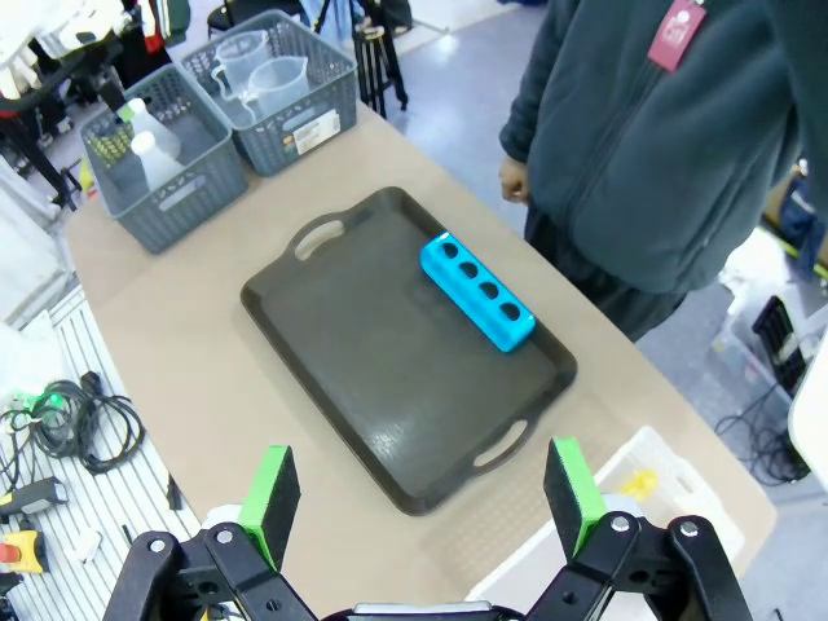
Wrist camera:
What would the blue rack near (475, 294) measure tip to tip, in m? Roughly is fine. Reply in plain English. It comes to about 0.18 meters.
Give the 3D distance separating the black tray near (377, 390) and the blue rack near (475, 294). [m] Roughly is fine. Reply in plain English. Roughly 0.17 meters in a straight line.
